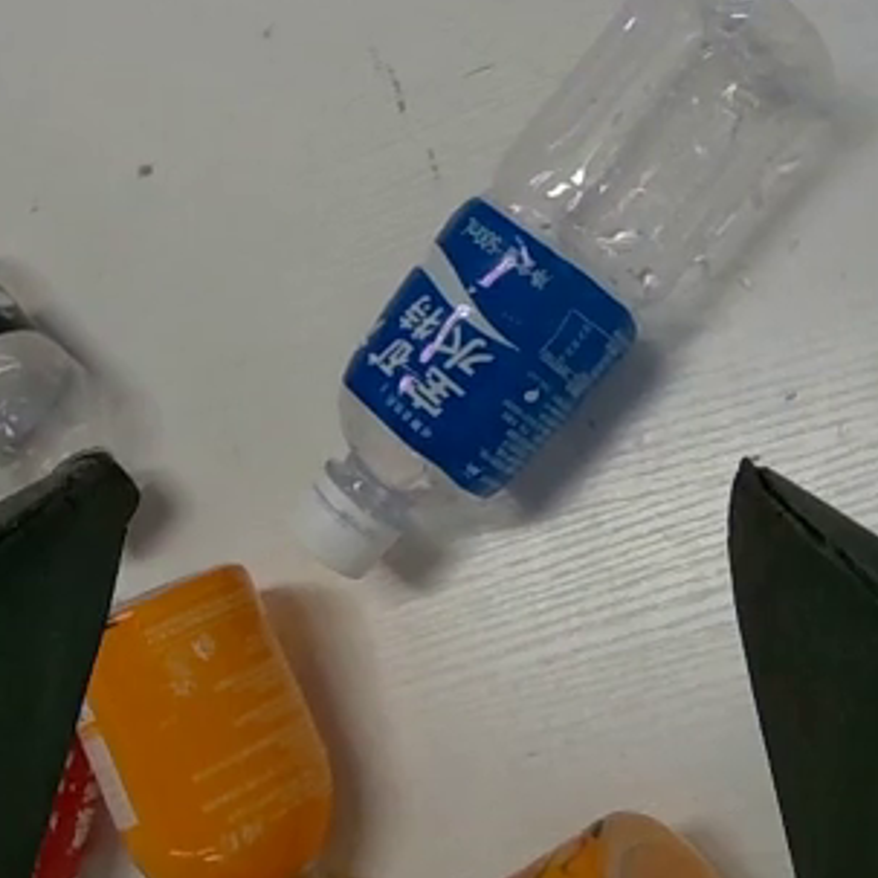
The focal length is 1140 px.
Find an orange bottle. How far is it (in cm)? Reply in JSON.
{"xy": [210, 757], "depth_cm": 31.5}
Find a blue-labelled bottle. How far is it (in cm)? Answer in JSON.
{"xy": [691, 111], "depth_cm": 34.2}
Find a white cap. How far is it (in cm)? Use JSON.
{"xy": [337, 531], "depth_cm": 33.5}
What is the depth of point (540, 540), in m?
0.358
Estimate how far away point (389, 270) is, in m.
0.403
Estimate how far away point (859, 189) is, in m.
0.349
